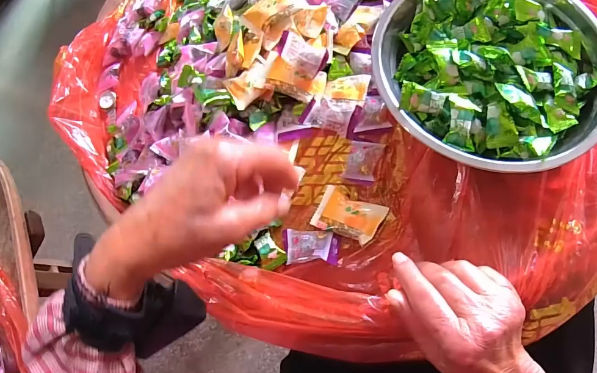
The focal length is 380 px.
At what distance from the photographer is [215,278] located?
31.4 cm

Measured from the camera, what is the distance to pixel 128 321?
0.200 meters

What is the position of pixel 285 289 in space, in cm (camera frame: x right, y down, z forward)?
(-1.2, 8.4, 30.2)

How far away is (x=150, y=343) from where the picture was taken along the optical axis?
23.5 cm

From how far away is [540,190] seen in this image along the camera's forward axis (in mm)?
262

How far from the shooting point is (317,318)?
27.4cm

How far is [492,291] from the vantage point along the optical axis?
0.220 m

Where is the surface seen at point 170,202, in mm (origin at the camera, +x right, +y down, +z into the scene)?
(-73, 8, 205)

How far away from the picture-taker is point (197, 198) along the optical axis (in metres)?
0.207

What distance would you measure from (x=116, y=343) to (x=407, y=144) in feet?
0.931

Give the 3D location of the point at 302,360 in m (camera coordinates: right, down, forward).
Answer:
(0.002, 0.213, 0.429)

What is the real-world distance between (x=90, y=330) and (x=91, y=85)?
0.428m

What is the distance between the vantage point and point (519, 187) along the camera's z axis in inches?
10.59

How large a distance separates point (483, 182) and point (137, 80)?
452mm

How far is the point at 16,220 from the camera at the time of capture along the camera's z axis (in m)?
0.549
